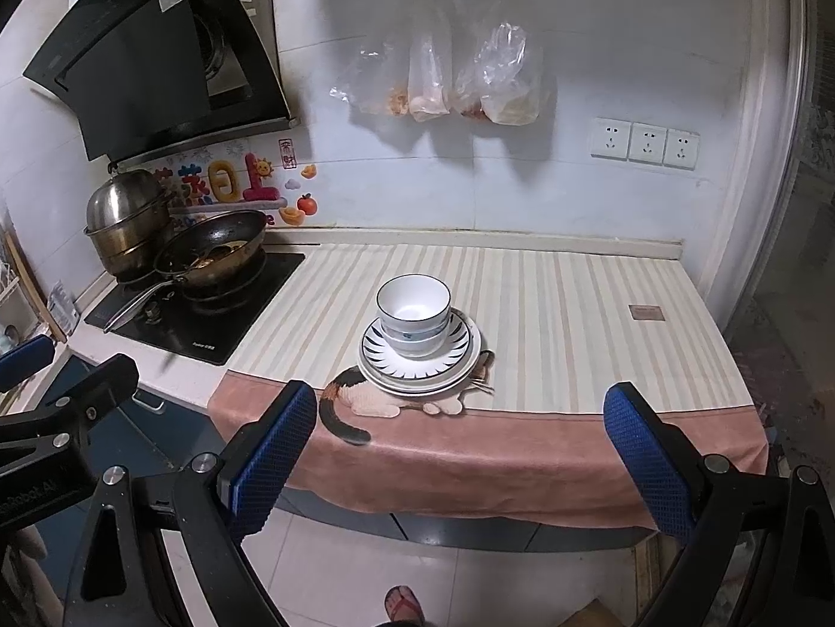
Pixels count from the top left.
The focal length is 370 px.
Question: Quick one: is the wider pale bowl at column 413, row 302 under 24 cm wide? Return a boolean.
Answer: true

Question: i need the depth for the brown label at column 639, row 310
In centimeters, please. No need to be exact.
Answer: Around 73 cm.

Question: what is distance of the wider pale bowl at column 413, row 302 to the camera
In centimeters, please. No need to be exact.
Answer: Looks like 62 cm.

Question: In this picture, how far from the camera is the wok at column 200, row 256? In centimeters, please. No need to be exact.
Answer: Estimated at 81 cm.

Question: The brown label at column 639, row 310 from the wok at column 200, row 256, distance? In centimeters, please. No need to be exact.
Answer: Best guess: 109 cm.

